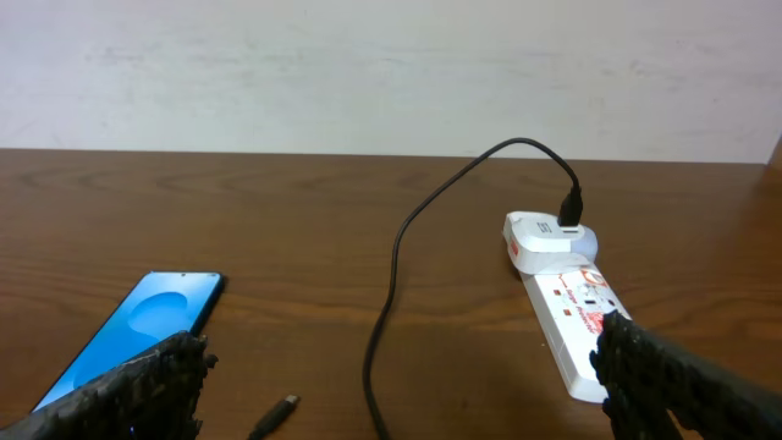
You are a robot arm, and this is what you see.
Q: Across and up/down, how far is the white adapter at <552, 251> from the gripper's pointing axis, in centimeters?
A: right by 13.4; down by 8.8
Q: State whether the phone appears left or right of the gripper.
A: left
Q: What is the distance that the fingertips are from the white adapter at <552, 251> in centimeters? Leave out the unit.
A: 26.7
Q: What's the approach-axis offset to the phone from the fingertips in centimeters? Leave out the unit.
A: 19.1
